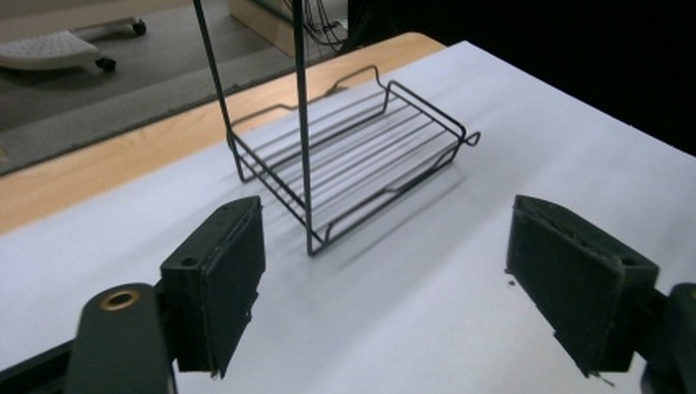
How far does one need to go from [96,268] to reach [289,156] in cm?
19.2

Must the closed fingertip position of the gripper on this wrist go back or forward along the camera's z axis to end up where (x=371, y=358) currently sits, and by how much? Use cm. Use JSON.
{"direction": "forward", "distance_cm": 13.4}

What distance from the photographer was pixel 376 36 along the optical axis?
149.1 centimetres

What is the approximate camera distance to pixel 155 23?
1776 mm

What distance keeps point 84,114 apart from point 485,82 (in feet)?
4.65

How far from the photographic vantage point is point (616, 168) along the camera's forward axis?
0.41m

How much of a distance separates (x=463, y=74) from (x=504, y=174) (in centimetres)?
20.2

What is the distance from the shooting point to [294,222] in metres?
0.32

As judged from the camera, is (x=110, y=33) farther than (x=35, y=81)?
Yes

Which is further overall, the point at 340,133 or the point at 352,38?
the point at 352,38

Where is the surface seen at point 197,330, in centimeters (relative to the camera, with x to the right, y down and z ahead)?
(-3.0, 2.7, 7.1)

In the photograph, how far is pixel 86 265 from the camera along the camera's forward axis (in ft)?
0.90

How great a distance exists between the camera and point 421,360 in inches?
9.80

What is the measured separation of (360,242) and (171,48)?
5.683 ft

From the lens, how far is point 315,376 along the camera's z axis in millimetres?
237

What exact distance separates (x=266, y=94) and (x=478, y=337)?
0.38m

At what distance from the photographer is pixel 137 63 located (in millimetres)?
1539

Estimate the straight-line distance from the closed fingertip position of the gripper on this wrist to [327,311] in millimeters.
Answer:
174

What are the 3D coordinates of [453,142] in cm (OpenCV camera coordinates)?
(12.1, -6.4, 41.0)

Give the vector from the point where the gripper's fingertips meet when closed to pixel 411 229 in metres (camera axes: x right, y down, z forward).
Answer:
(0.047, 0.021, 0.210)

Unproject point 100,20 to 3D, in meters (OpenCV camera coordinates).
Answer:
(-0.776, -0.554, 1.106)

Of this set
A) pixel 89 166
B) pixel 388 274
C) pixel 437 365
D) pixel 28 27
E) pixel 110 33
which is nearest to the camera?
pixel 437 365

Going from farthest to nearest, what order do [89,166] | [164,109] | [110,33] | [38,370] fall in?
1. [110,33]
2. [164,109]
3. [89,166]
4. [38,370]

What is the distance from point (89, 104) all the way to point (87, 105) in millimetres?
13

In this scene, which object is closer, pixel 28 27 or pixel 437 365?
pixel 437 365

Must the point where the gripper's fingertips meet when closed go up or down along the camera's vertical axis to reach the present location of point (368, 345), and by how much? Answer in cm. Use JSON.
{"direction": "down", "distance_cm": 9.8}

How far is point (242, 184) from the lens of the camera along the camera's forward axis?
0.34 meters
